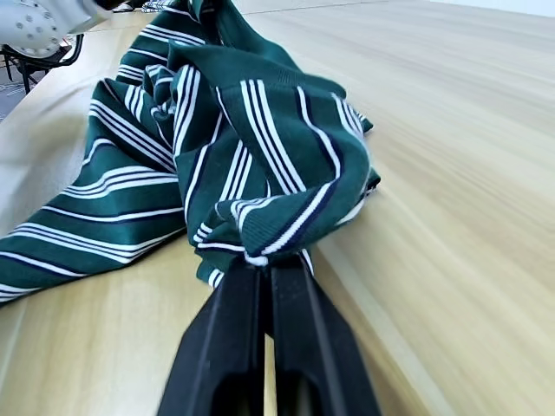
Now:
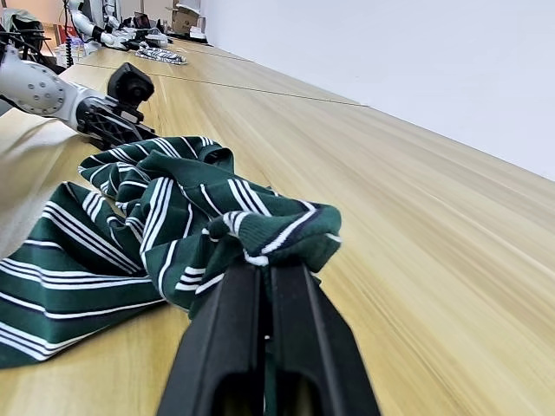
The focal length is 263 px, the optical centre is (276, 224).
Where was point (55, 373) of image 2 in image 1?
[142, 276]
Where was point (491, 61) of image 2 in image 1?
out of view
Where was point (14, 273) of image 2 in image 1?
[80, 193]
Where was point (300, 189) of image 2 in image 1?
[350, 89]
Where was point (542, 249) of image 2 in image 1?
out of view
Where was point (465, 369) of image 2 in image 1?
out of view
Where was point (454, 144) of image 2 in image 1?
[526, 17]
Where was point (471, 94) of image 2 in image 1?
out of view
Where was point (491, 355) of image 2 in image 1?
out of view
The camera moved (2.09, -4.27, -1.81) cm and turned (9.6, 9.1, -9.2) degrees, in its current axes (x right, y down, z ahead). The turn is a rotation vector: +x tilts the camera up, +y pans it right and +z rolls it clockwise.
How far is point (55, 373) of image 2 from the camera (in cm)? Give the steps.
In image 1: (142, 276)
Lens distortion: small
Without the rotation = (142, 276) rotated by (-9.6, -9.1, 9.2) degrees = (65, 302)
Shift in y = 302 - 373 = -71 px
Pixels from centre = 302 - 224 = 78 px
Depth = (focal length · move down - pixels from centre · move ahead) / shift = (263 · (-4.27) - 78 · (-1.81)) / (-71) = (-1123.01 - (-141.18)) / (-71) = -981.83 / (-71) = 13.8 cm
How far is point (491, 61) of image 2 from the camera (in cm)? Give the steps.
In image 1: out of view, so can't triangulate
Depth by eye ≈ 59.4 cm
